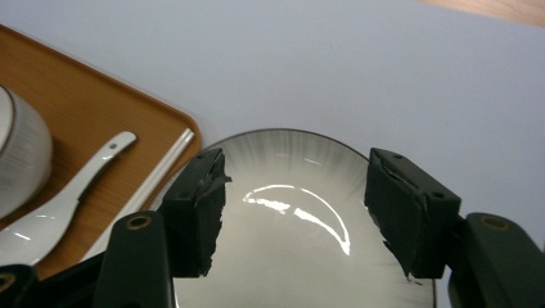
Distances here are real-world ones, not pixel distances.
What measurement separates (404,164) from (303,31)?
0.238 metres

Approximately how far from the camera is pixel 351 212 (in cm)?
19.0

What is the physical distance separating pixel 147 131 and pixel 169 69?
0.248 ft

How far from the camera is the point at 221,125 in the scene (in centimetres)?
24.9

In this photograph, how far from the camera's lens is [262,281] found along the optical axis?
18.5 cm

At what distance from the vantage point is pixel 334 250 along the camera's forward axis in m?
0.185

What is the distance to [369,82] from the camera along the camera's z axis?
0.248m

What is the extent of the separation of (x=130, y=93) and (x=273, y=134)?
6.28 inches

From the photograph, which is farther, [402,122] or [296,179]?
[402,122]

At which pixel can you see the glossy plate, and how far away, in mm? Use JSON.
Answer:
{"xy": [302, 218], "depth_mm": 197}

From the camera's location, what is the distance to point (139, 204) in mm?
218

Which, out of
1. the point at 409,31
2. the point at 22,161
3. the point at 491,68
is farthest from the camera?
the point at 409,31

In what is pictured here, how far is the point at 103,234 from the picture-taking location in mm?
211

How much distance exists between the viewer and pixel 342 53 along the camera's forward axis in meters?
0.267

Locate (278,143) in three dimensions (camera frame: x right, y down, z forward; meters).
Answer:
(0.005, -0.008, 0.206)

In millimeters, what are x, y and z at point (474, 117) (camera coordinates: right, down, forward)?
(162, -29, 221)

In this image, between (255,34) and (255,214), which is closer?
(255,214)

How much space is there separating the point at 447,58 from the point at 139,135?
0.936 ft
